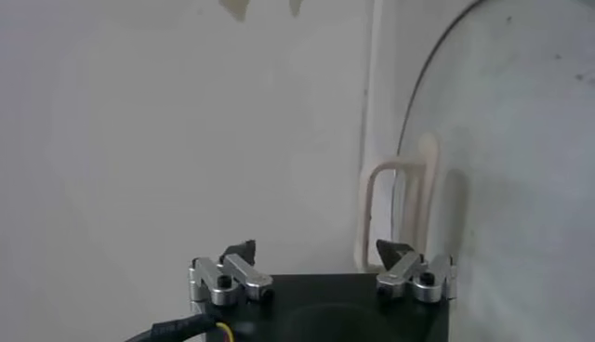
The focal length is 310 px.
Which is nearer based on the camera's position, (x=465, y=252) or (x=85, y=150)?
(x=465, y=252)

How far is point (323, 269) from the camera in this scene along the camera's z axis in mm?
634

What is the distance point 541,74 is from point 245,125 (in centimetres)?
50.3

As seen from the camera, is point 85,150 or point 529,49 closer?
point 529,49

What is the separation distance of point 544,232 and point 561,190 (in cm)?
2.2

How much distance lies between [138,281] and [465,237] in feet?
2.190

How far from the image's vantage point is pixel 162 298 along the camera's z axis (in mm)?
657

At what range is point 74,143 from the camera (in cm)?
60.4

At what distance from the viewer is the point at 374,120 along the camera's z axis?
51.0cm

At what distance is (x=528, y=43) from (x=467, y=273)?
142mm

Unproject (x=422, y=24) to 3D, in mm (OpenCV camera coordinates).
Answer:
(123, -151, 306)

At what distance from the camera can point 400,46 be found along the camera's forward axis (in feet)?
1.246

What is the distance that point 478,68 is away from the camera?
199 mm

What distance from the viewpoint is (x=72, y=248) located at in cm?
64.1

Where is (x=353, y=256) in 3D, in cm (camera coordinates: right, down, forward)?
(10.9, 17.0, 62.7)

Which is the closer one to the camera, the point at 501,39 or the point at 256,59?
the point at 501,39

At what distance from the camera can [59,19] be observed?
0.566 metres
